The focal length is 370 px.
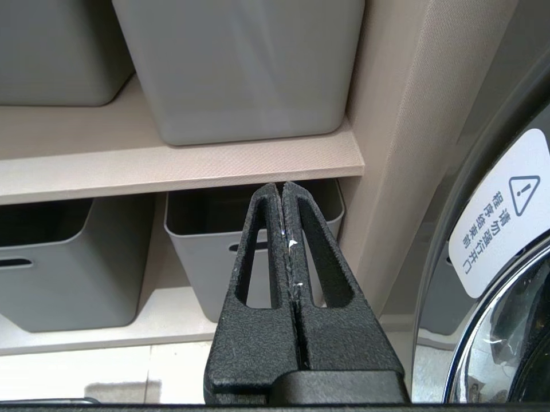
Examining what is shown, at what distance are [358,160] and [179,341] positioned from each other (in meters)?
0.527

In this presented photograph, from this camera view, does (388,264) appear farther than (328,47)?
Yes

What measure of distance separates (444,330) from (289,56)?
288 mm

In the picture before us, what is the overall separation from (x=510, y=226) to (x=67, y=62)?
1.702 feet

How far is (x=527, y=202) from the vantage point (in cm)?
19.4

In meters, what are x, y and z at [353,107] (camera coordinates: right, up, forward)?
(0.095, 0.121, 0.462)

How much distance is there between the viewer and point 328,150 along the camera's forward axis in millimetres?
456

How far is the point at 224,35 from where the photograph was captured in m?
0.355

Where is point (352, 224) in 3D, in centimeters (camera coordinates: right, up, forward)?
(10.6, -2.6, 51.9)

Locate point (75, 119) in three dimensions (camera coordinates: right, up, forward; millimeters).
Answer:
(-287, 125, 513)

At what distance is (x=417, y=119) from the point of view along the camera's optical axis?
335mm

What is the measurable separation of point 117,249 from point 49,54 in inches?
12.91

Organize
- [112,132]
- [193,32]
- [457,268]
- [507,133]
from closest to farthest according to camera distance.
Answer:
[507,133] < [457,268] < [193,32] < [112,132]

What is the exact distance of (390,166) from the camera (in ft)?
1.236

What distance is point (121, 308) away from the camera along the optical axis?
0.683m

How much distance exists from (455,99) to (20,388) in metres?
0.859

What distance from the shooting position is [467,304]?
0.252 metres

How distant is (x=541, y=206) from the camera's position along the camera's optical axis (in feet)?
0.609

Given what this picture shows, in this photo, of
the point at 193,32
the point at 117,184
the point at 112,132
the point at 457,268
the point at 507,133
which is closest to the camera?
the point at 507,133

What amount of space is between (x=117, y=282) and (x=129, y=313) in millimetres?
105

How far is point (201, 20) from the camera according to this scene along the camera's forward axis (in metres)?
0.340

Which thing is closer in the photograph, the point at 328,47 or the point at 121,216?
the point at 328,47

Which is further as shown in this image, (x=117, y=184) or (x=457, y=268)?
(x=117, y=184)
